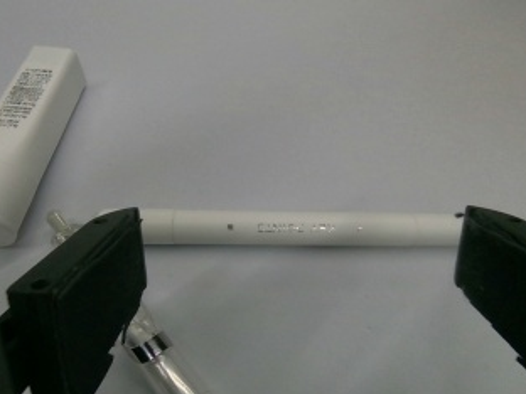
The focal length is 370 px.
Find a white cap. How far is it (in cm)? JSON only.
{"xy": [5, 147], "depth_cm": 12.7}
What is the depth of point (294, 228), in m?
0.137
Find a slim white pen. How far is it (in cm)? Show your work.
Position in the image: (300, 228)
Edges: (300, 244), (301, 212)
Apparent size = √((301 - 300)² + (244 - 212)²) = 32 px
Actual size ≈ 1.2 cm
Depth = focal length · actual size / apparent size = 370 · 1.2 / 32 = 13.9 cm
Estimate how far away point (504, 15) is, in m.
0.253
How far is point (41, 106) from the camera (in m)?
0.141
